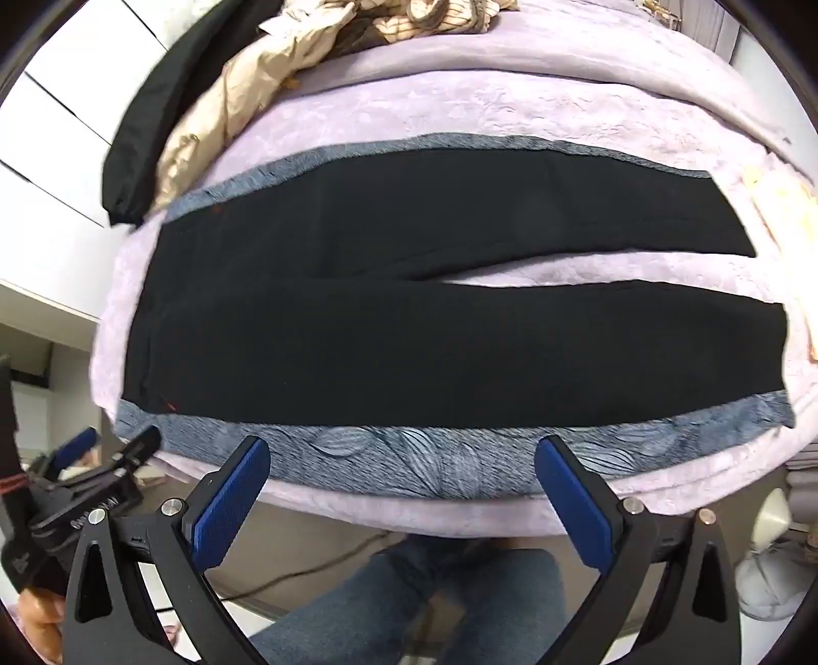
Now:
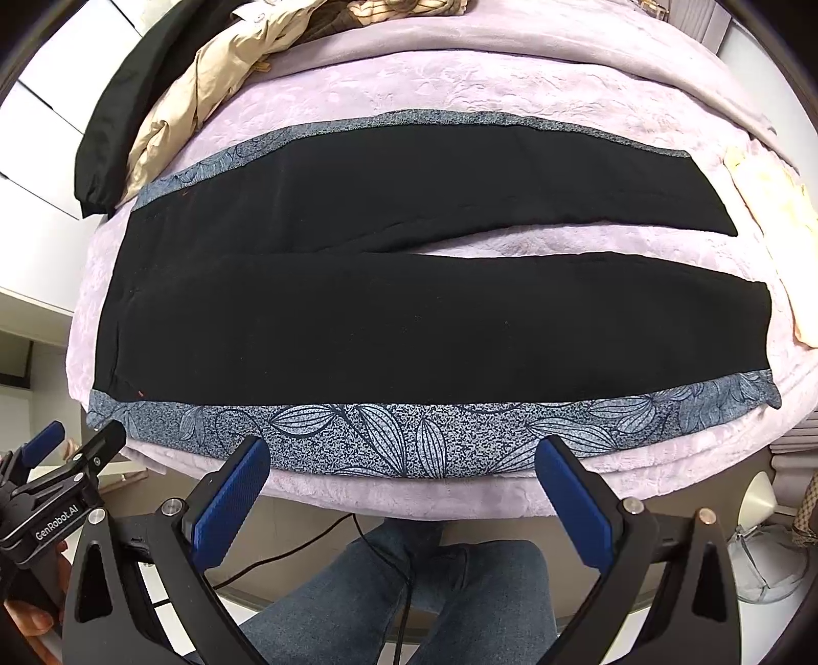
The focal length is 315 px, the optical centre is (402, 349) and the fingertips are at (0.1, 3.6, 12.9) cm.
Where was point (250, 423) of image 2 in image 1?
[288, 442]
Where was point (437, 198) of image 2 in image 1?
[472, 227]
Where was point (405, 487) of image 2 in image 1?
[439, 506]
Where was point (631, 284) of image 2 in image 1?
[654, 310]
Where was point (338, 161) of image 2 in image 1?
[373, 186]
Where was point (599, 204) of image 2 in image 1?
[626, 231]
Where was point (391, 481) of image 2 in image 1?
[426, 501]
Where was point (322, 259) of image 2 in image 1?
[360, 285]
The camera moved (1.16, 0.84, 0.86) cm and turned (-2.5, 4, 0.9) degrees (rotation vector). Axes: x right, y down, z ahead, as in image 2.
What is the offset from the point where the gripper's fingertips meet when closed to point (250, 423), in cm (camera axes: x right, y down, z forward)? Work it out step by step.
Same point in image 1: (288, 442)
Lens distortion: too large to triangulate
Estimated depth ~ 21.0 cm
Right of the camera ~ -11.3 cm
Down from the camera ~ 5.5 cm
From the fingertips = (right, down, depth) - fingertips = (-11.3, 5.5, 21.0) - (0.1, 3.6, 12.9) = (-11.4, 1.9, 8.1) cm
Is that point where the fingertips would close? no
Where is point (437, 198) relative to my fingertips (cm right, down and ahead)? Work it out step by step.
Same point in image 1: (472, 227)
Lens distortion: too large to triangulate
Estimated depth ~ 21.9 cm
Right of the camera ~ 2.7 cm
Down from the camera ~ -11.5 cm
From the fingertips = (right, down, depth) - fingertips = (2.7, -11.5, 21.9) - (0.1, 3.6, 12.9) = (2.6, -15.1, 9.0) cm
Is that point where the fingertips would close? no
